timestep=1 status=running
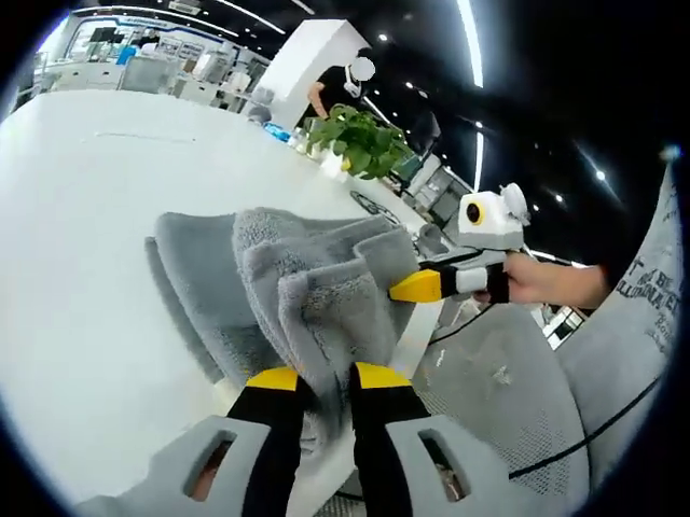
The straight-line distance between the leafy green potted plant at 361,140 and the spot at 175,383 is 30.8 inches.
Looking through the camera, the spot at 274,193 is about 15.8 inches away.
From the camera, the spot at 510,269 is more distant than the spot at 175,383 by 3.7 inches.
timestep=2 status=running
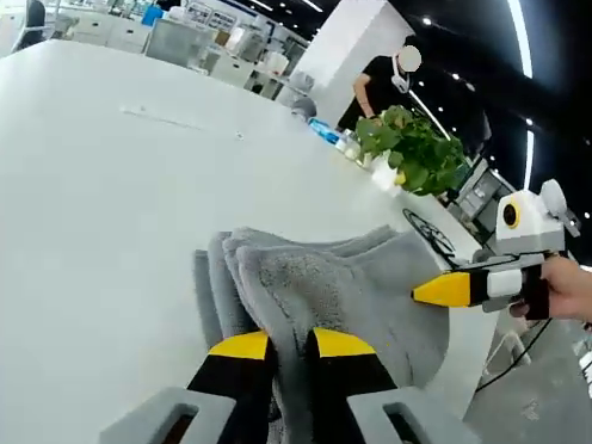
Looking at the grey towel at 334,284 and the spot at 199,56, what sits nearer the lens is the grey towel at 334,284.
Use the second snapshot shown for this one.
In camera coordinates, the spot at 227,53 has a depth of 89.7 inches.
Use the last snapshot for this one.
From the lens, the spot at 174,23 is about 59.8 inches away.
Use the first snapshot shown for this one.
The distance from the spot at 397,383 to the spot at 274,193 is 15.4 inches.
